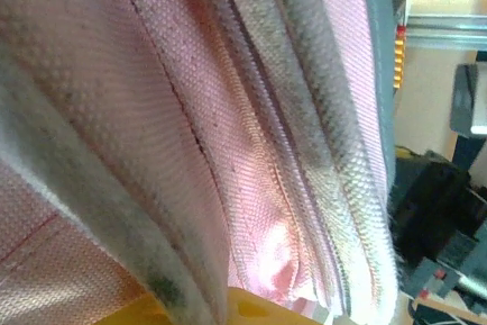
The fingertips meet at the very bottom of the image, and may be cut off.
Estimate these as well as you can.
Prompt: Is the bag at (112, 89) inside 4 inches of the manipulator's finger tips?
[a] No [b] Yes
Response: b

